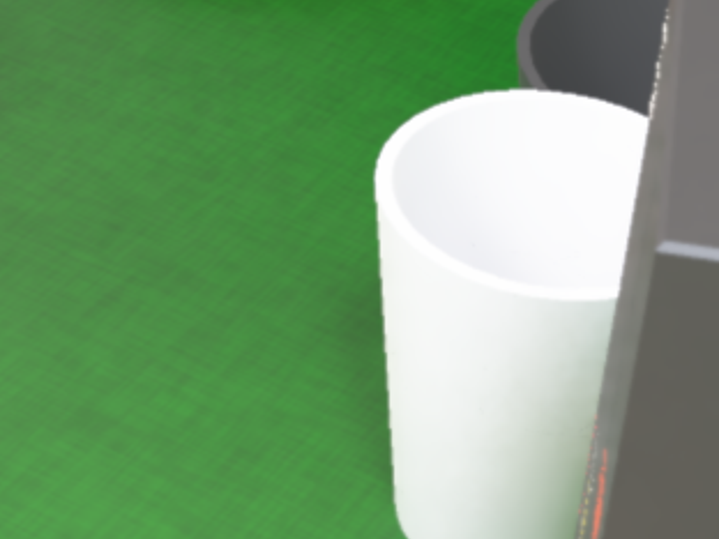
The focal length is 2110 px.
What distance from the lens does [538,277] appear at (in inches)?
19.15

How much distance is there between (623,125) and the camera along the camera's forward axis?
460mm

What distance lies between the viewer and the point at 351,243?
0.57 m

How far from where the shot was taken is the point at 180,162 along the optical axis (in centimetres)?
59.4

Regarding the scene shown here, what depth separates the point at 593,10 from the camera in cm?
53.1

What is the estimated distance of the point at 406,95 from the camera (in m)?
0.63

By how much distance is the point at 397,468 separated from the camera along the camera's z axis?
47.6 centimetres

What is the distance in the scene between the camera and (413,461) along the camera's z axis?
463mm

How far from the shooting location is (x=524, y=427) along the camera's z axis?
43.5cm
